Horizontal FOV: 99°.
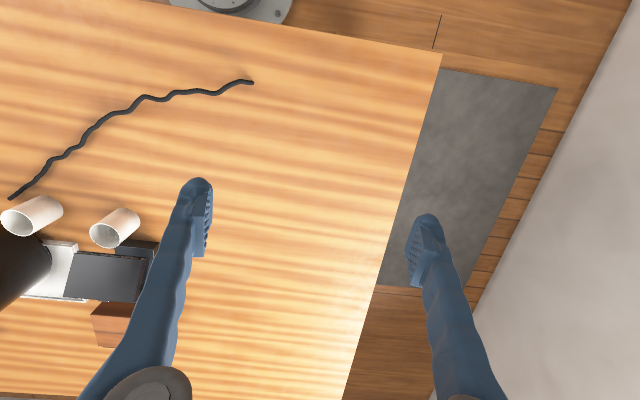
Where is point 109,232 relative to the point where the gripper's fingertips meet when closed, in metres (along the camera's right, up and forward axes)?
(-0.535, -0.072, 0.525)

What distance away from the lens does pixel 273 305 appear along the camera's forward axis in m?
0.864

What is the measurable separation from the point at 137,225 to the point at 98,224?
8.0 centimetres

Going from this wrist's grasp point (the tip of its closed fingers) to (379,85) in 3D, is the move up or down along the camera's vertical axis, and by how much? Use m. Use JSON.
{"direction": "up", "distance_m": 0.264}

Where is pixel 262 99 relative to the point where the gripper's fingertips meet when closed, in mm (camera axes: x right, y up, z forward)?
(-124, 235, 433)

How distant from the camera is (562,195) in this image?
4.524 ft

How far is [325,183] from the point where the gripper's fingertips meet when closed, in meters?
0.524

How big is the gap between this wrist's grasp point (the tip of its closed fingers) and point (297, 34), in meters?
0.520

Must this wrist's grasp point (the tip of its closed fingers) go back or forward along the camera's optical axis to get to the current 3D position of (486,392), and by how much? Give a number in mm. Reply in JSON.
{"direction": "back", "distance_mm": 100}

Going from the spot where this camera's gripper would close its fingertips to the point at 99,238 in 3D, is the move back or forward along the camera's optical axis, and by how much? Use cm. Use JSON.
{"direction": "forward", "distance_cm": 49.4}

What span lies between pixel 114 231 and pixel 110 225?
89 mm

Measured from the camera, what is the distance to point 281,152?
661 mm

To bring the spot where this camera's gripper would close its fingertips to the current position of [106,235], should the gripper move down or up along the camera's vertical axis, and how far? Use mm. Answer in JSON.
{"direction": "down", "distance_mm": 78}

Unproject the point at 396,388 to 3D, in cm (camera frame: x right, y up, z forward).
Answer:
(63.2, -155.6, 226.1)

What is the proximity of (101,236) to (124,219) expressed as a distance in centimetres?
6.9

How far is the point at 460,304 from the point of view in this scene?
4.26 inches

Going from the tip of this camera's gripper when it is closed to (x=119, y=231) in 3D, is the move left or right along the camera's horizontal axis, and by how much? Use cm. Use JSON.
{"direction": "left", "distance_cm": 47.3}

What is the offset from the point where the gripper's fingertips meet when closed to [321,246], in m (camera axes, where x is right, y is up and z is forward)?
(0.008, -0.121, 0.600)

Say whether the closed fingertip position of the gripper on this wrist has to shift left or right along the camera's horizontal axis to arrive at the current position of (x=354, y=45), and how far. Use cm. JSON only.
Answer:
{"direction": "right", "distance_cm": 7.6}

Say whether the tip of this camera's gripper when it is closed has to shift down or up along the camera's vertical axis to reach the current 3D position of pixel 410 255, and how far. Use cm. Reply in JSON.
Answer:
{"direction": "down", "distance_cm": 2.2}
